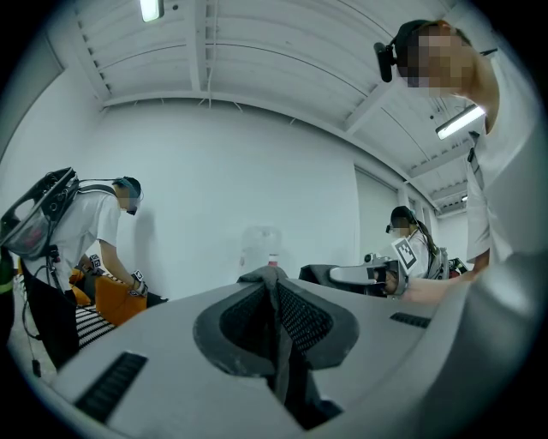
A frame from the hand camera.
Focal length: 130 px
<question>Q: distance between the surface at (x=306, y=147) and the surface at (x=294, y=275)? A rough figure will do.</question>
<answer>roughly 140 cm</answer>
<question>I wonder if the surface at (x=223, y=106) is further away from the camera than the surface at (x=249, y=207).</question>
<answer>yes</answer>
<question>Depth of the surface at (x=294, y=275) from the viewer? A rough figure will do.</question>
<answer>Roughly 104 cm from the viewpoint.</answer>
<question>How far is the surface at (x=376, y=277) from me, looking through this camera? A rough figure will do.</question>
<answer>Estimated at 17 cm.</answer>
